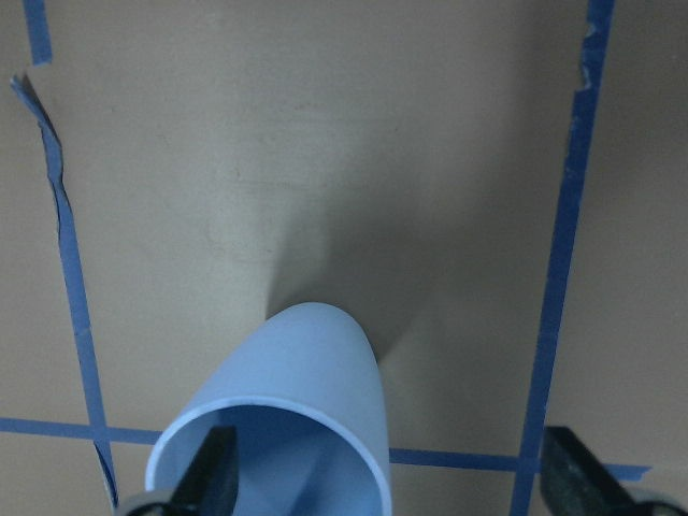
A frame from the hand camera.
I'd like the distance from the camera to the spot at (632, 125). Roughly is fine. Tell me briefly.
Answer: About 212 mm.
I'd like the distance from the camera to the spot at (155, 130). Roughly is fine. Tell me briefly.
Answer: About 230 mm.
I'd like the distance from the camera to the spot at (214, 82). Roughly is fine. Tell me briefly.
Answer: About 221 mm.
I'd like the distance from the camera to the spot at (531, 479). Roughly is fine. Tell me briefly.
Answer: About 273 mm.
I'd like the distance from the camera to the spot at (37, 309). Roughly is fine. Tell me briefly.
Answer: About 267 mm.
I'd like the distance from the camera to the spot at (312, 152). Roughly is fine. Tell me briefly.
Answer: About 227 mm.
What depth does the camera see the spot at (478, 411) at? Roughly is fine. Answer in a sentence.
Answer: That's 263 mm.
